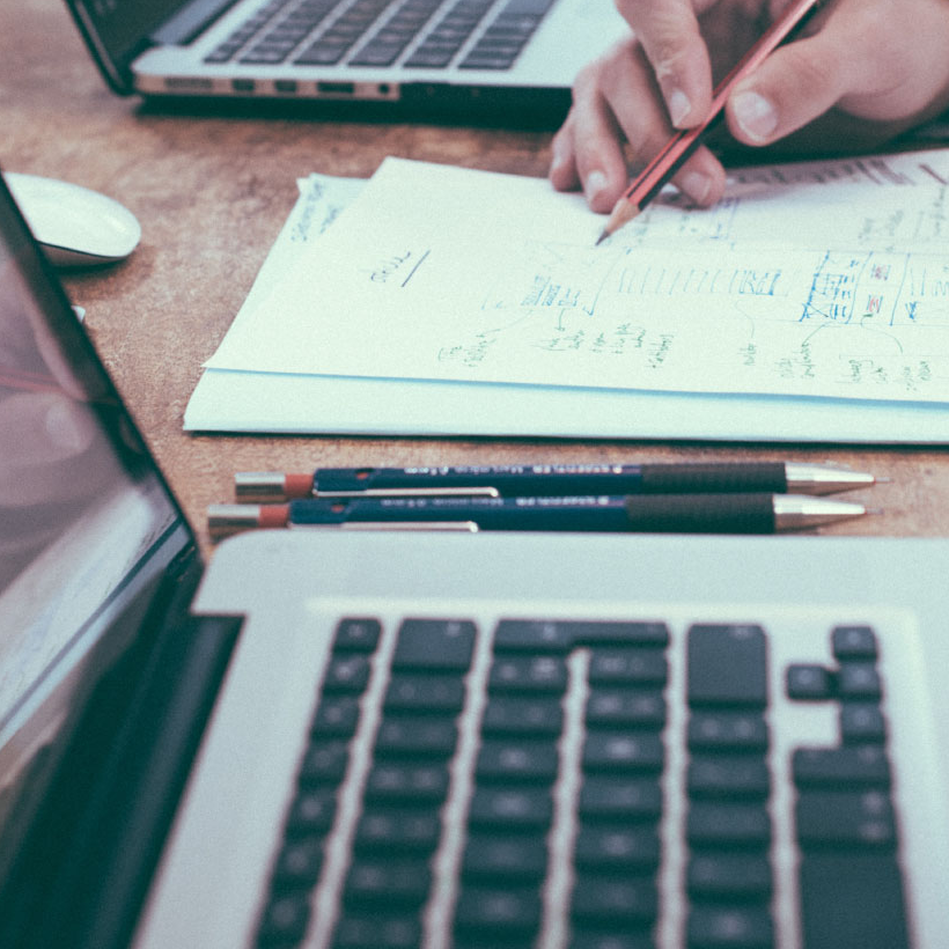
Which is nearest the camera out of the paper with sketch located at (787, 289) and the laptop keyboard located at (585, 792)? Of the paper with sketch located at (787, 289) and the laptop keyboard located at (585, 792), the camera is closer to the laptop keyboard.
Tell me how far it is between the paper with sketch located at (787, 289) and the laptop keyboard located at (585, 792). The actual distance between the paper with sketch located at (787, 289) and the laptop keyboard located at (585, 792) is close to 183 mm.
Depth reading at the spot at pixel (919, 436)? In this image, the depth of the spot at pixel (919, 436) is roughly 356 mm.
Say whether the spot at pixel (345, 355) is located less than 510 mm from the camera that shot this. yes
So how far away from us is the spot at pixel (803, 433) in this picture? The camera is separated from the spot at pixel (803, 433) by 355 mm.
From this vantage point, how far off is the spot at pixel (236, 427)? The depth of the spot at pixel (236, 427) is 369 mm.
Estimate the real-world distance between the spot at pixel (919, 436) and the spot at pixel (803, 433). Taking depth into account, the spot at pixel (919, 436) and the spot at pixel (803, 433) are 28 mm apart.
